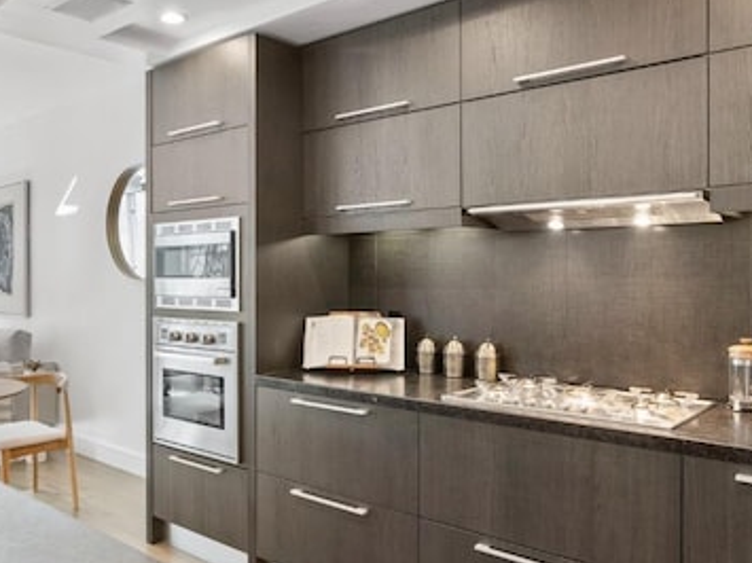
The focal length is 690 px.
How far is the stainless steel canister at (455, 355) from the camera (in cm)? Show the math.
Endpoints: (454, 336), (454, 379)
Real size ~ 17.1 cm
Size in pixels = 379 - 336 = 43 px
Distance = focal length * real size / size in pixels = 690 * 17.1 / 43 = 274.4 cm
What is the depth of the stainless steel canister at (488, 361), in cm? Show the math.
Endpoints: (487, 339), (487, 383)
Real size ~ 16.7 cm
Size in pixels = 383 - 339 = 44 px
Distance = focal length * real size / size in pixels = 690 * 16.7 / 44 = 261.9 cm
